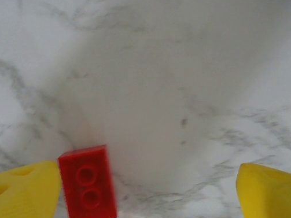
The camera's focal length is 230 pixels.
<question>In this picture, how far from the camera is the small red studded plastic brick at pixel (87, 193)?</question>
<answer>15.3 centimeters.</answer>
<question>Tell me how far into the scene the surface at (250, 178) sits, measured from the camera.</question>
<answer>8.3 centimeters.</answer>
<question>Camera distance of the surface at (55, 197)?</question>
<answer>9.4 centimeters.</answer>
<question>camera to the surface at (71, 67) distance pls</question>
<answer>17.1 centimeters.</answer>
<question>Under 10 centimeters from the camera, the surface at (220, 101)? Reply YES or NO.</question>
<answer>NO.</answer>
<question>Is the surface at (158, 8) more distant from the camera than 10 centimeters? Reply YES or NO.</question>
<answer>YES.</answer>
